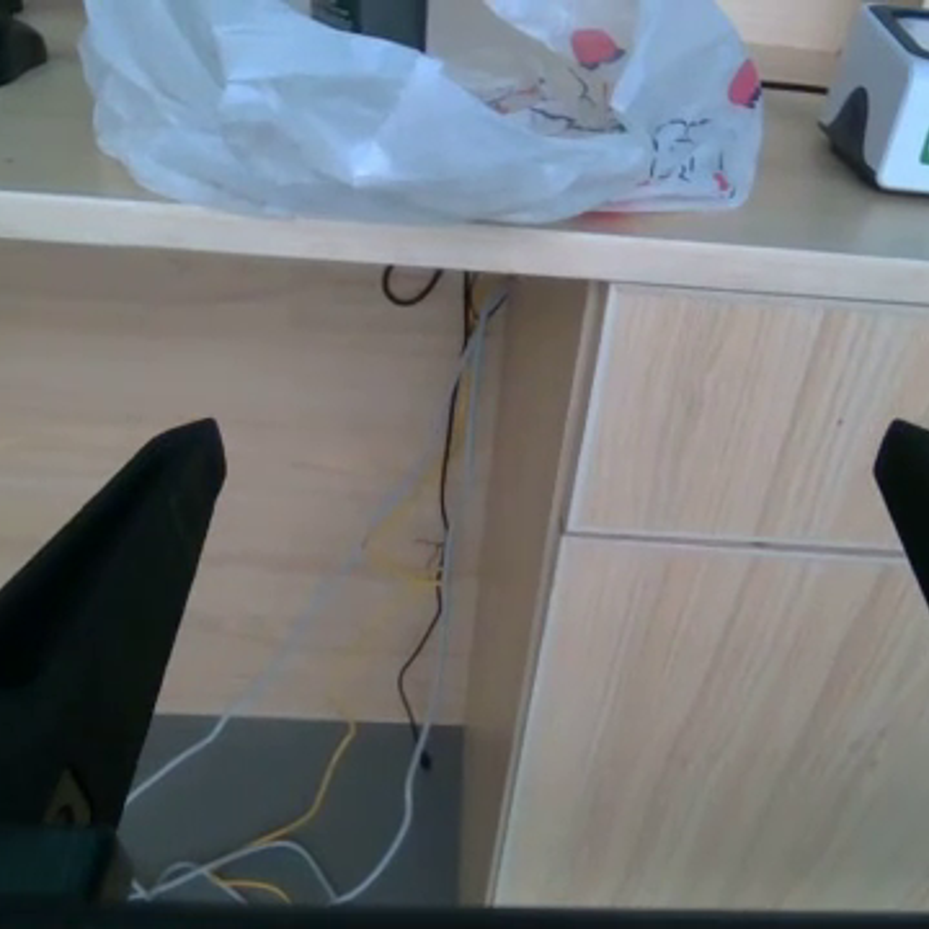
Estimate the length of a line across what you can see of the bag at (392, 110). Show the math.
Physical size ≈ 29.0 cm
Endpoints: (96, 110), (757, 110)
Size in pixels = 757 - 96 = 661 px
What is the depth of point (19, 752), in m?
0.07
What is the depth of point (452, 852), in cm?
110.2
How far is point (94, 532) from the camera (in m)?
0.10
